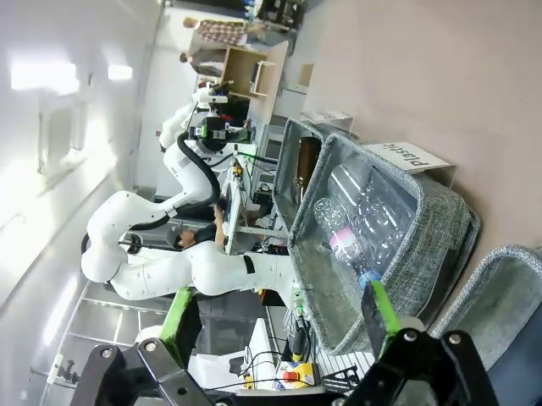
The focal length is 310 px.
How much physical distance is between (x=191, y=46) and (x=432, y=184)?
16.909ft

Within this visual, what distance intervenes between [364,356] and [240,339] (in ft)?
10.100

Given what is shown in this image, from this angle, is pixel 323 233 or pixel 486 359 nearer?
pixel 486 359

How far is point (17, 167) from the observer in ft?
6.187

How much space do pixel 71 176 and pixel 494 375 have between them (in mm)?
3627

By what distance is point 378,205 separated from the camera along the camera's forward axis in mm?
453

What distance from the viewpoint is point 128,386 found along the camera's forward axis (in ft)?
0.283

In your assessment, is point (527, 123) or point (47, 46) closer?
point (527, 123)

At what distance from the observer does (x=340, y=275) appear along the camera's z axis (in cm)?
49.7

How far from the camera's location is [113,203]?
2.496 ft

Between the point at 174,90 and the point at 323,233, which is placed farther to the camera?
the point at 174,90

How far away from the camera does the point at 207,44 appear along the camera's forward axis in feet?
14.676

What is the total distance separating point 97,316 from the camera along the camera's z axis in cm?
296.9

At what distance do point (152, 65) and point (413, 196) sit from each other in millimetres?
5396

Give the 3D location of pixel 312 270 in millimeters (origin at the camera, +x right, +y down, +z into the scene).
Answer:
(69, 102, 500)

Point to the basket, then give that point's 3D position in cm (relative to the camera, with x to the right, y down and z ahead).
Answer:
[501, 288], at (19.9, 6.9, 20.7)

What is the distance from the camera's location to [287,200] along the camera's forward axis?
0.819m

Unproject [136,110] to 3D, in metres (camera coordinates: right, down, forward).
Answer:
(-2.224, -1.633, 4.580)
